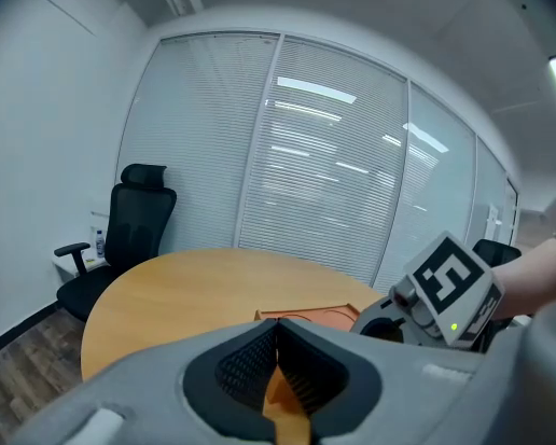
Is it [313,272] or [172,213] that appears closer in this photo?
[313,272]

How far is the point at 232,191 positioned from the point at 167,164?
1.781 feet

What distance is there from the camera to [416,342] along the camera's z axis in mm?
103

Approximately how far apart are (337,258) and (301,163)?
0.73m

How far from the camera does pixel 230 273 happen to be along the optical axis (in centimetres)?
59.9

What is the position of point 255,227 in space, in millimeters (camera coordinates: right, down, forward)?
(-151, 36, 1103)

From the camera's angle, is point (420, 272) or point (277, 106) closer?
point (420, 272)

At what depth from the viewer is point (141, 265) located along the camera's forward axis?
0.47 meters

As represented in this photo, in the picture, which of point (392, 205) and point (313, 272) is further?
point (392, 205)

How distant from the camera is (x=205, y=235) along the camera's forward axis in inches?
43.71

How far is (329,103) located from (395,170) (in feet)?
2.33

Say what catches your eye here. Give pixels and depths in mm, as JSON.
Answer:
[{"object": "box", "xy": [308, 314], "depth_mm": 324}]

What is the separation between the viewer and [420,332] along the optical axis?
0.10 meters

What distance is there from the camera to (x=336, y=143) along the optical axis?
1061 mm

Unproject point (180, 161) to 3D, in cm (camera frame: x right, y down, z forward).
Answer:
(-69.3, -45.0, 104.4)

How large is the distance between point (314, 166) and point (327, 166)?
9.2 centimetres

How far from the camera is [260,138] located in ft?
3.42

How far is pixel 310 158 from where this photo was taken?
1067mm
